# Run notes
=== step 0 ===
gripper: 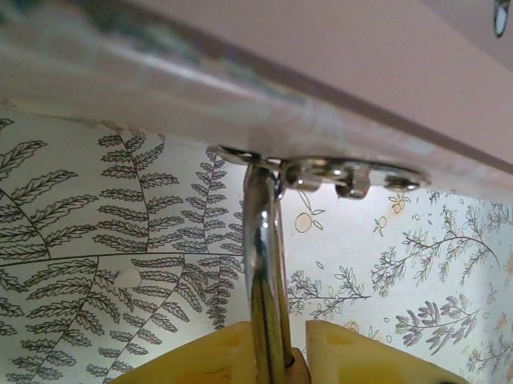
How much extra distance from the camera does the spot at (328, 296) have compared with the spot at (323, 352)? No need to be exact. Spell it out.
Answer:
nine centimetres
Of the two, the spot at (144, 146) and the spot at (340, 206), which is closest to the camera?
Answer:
the spot at (144, 146)
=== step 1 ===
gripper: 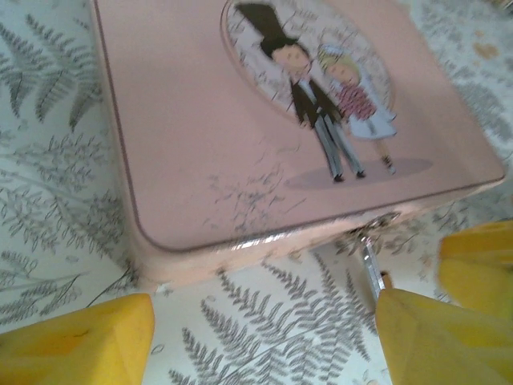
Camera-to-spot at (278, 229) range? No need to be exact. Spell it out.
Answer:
thirteen centimetres
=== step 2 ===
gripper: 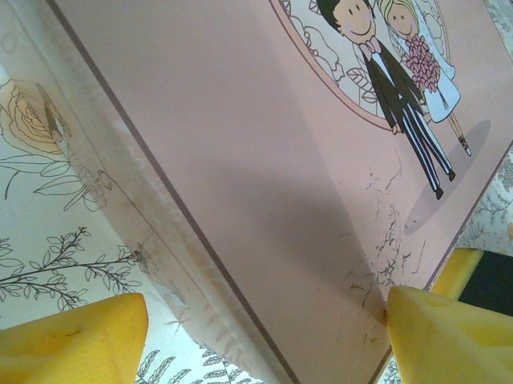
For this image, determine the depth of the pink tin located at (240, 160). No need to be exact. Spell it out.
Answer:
eight centimetres
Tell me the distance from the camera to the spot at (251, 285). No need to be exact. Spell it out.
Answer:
seven centimetres
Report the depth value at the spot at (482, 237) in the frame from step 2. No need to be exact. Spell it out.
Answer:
thirty-two centimetres
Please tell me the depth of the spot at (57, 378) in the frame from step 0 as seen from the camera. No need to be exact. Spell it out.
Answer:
ten centimetres
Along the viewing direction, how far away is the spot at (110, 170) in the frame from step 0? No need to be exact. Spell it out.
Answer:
eleven centimetres
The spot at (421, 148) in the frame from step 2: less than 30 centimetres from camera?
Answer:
yes
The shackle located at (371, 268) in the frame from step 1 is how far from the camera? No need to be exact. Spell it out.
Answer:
twenty-four centimetres
